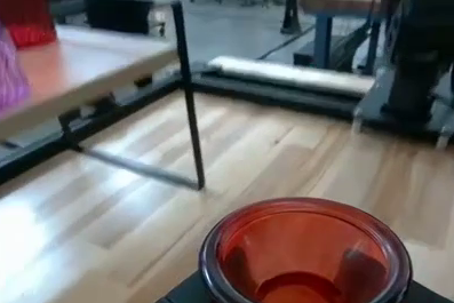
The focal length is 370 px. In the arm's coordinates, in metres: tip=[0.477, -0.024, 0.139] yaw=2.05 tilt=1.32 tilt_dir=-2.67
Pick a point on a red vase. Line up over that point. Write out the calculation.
Red vase: at (305, 268)
Going straight down, the gripper lands at: (298, 269)
Error right in the picture ≈ 0.000 m
Error up in the picture ≈ -0.010 m
Picture right, in the arm's axes = (cos(yaw), sin(yaw)) = (cos(2.05), sin(2.05)) = (-0.461, 0.887)
Picture up, in the arm's axes = (-sin(yaw), cos(yaw)) = (-0.887, -0.461)
Move = error right × picture right + error up × picture up = 0.000 × (-0.461, 0.887) + (-0.010) × (-0.887, -0.461) = (0.009, 0.005) m
Target = tip + move = (0.477, -0.024) + (0.009, 0.005) = (0.486, -0.019) m
Distance to move = √(0.009² + 0.005²) = 0.010 m
Lined up already (within 0.02 m)? 0.010 < 0.02, so yes
